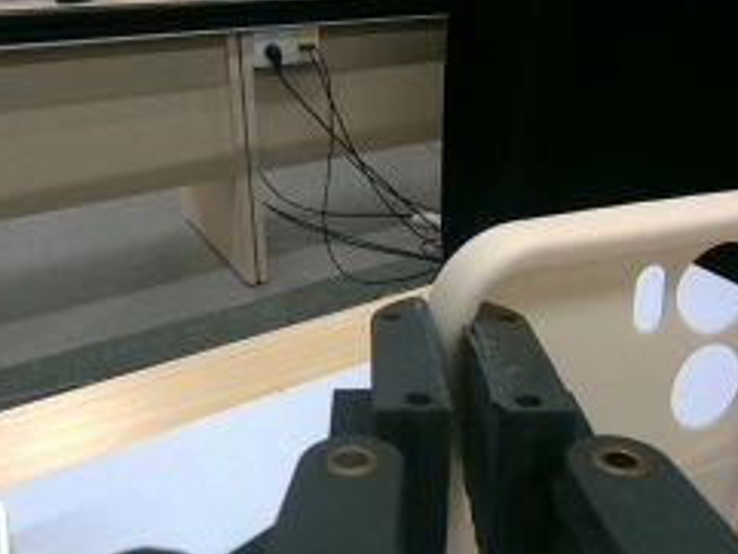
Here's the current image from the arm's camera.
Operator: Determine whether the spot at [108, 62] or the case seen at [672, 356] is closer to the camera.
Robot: case seen at [672, 356]
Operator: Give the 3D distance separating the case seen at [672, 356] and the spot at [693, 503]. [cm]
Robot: 11.1
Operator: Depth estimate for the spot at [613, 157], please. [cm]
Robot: 128.7
